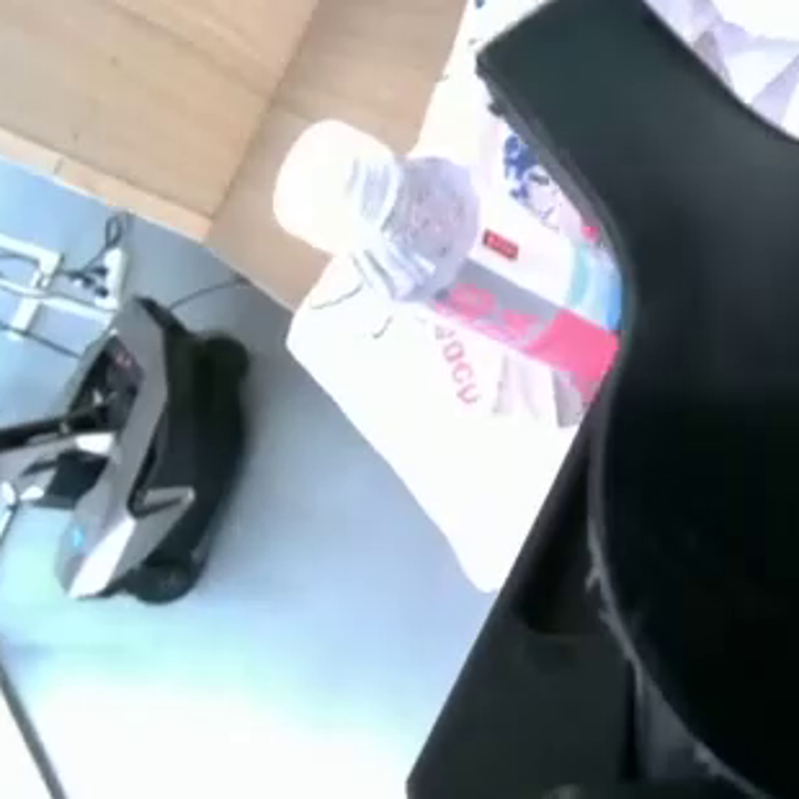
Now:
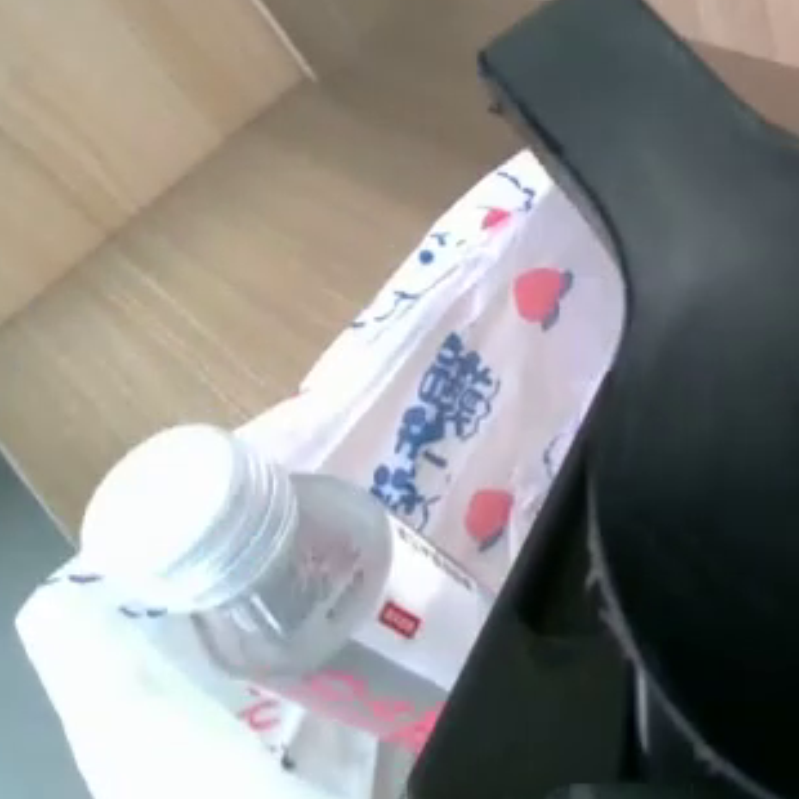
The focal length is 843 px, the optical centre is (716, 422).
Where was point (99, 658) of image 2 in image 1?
[347, 360]
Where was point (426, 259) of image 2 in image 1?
[482, 3]
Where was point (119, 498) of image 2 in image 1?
[292, 179]
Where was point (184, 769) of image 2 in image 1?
[422, 418]
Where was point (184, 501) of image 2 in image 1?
[328, 168]
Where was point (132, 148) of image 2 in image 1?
[259, 14]
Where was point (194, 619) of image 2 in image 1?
[368, 260]
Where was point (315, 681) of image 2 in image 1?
[464, 302]
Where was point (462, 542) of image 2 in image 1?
[583, 242]
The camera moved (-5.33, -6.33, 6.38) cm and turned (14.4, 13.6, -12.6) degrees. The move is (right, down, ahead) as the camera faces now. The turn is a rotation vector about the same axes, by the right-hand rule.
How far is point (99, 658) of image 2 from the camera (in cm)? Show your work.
Same point in image 1: (347, 360)
Lens distortion: small
Without the rotation = (347, 360) rotated by (-14.4, -13.6, 12.6) degrees = (78, 463)
Shift in y = 463 − 658 = -195 px
Pixels from centre = 463 − 422 = 41 px
Depth = (focal length × move down − pixels from centre × move ahead) / shift = (843 × (-6.33) − 41 × 6.38) / (-195) = (-5336.19 − 261.58) / (-195) = -5597.77 / (-195) = 28.7 cm
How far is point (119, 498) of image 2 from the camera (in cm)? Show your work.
Same point in image 1: (292, 179)
Lens distortion: small
Without the rotation = (292, 179) rotated by (-14.4, -13.6, 12.6) degrees = (89, 260)
Shift in y = 260 − 498 = -238 px
Pixels from centre = 260 − 422 = -162 px
Depth = (focal length × move down − pixels from centre × move ahead) / shift = (843 × (-6.33) − (-162) × 6.38) / (-238) = (-5336.19 − (-1033.56)) / (-238) = -4302.63 / (-238) = 18.1 cm
